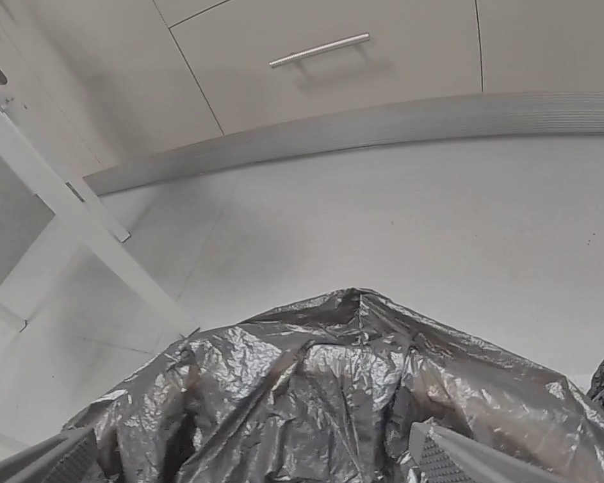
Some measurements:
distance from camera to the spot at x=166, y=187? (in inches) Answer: ~31.8 in.
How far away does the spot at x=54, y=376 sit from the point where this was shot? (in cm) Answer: ~45.5 cm.
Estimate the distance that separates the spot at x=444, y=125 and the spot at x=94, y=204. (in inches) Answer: ~27.9 in.
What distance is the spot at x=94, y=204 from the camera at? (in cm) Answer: ~61.9 cm.
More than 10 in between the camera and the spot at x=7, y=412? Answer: Yes.
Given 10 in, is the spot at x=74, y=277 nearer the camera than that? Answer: No.
